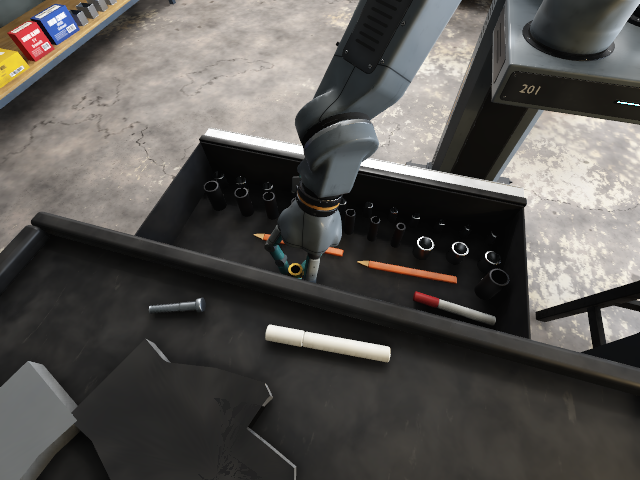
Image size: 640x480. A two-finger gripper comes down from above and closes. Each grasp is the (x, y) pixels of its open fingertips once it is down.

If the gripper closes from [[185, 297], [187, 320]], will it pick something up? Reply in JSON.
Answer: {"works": true}

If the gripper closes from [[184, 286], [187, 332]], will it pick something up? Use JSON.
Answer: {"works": true}

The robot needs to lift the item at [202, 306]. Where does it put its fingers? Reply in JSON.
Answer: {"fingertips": [[175, 322], [179, 295]]}

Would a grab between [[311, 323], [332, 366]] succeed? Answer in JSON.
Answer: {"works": true}

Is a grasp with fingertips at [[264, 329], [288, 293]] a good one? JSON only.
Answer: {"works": false, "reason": "finger_hits_object"}

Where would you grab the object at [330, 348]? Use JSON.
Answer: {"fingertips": [[324, 363], [329, 327]]}

